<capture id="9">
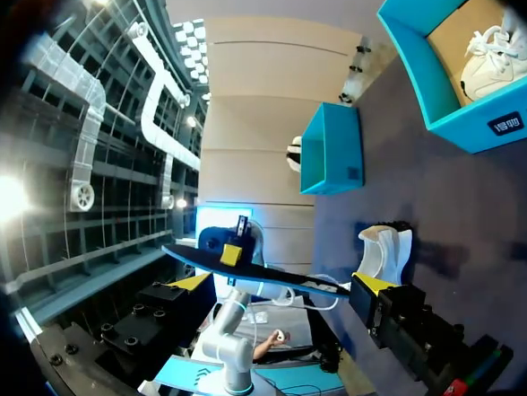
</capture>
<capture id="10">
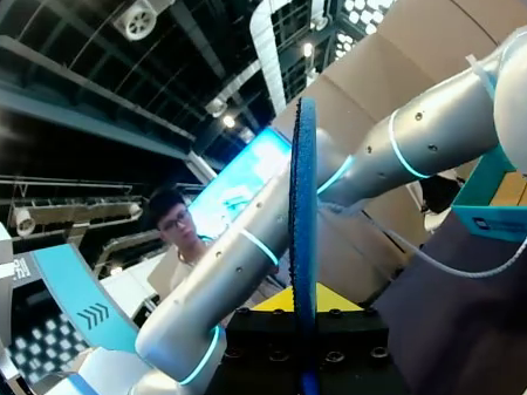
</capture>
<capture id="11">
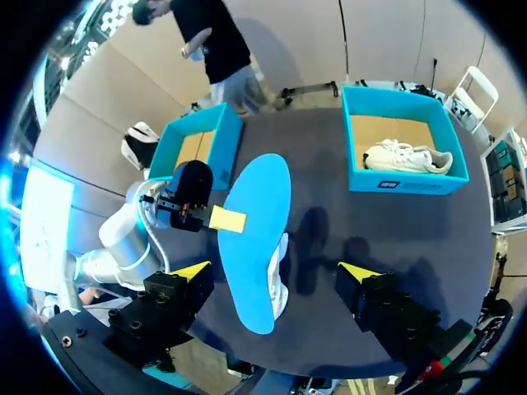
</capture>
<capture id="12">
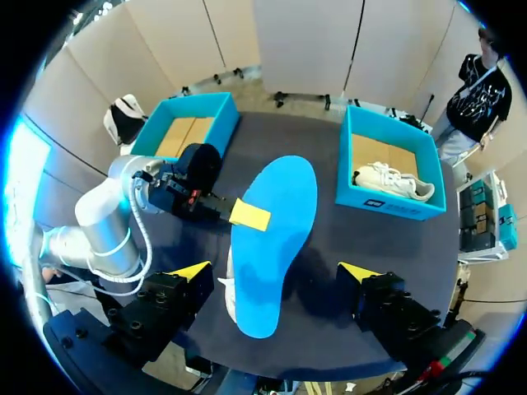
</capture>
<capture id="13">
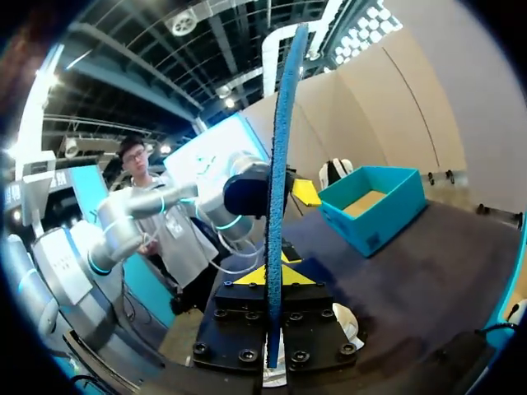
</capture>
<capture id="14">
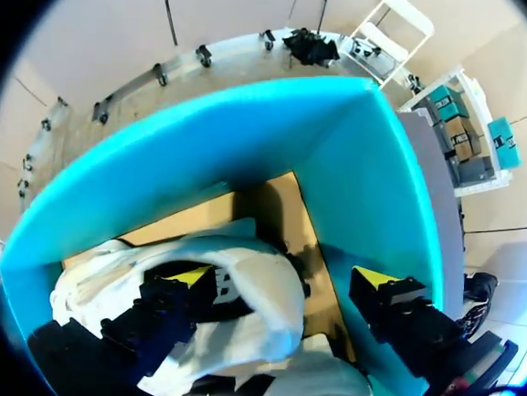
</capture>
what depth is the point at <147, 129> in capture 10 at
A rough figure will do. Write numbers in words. Five hundred fifty-seven centimetres.
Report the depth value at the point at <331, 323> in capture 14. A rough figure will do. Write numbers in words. Eighteen centimetres.
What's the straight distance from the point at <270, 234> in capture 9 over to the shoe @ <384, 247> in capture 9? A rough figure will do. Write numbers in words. One hundred ninety-eight centimetres.
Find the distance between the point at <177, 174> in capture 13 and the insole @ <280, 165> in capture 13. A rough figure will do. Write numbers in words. Two hundred four centimetres.
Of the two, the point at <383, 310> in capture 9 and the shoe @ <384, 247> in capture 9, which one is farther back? The shoe @ <384, 247> in capture 9.
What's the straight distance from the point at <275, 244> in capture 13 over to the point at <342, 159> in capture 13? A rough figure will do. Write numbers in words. Two hundred twenty centimetres.
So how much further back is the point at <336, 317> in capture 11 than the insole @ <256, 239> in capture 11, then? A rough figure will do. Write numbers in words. Twenty-one centimetres.
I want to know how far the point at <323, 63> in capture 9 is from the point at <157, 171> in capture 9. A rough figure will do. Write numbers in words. Five hundred sixty-two centimetres.
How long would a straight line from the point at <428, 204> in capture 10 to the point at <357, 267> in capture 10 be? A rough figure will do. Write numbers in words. Eighty-one centimetres.
